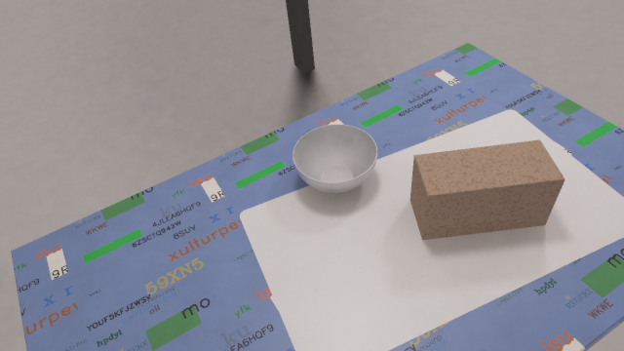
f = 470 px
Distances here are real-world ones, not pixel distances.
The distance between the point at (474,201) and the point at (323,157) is 28.2 cm.
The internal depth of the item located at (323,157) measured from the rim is 6.1 cm.
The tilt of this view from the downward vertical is 44 degrees.
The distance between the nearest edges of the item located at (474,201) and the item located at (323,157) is 6.2 cm.
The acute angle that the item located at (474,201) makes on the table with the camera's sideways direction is 5 degrees.
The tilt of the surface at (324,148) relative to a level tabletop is 51 degrees.
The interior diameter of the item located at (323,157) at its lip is 13.6 cm.
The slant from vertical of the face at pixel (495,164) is 90 degrees.
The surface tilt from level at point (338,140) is 60 degrees.
